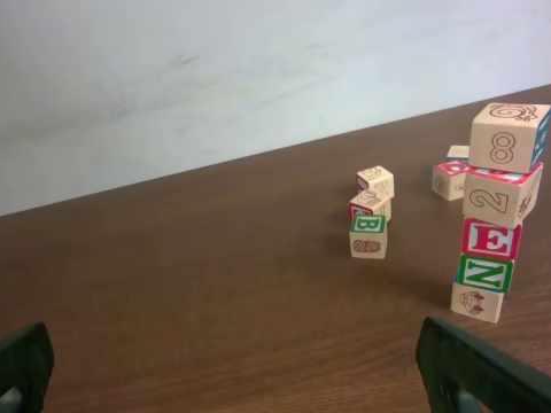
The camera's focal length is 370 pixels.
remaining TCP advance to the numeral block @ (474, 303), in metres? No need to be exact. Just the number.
0.14

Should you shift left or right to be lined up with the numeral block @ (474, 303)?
right

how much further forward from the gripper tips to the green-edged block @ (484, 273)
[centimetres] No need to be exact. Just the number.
13

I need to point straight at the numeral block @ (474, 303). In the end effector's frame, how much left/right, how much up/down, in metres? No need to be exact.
right 0.17, down 0.11

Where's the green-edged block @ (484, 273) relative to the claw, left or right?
right

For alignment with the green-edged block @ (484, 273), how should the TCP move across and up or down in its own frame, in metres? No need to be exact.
right 0.17, down 0.08

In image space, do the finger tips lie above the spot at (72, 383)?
yes

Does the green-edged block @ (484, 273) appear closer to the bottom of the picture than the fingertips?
no

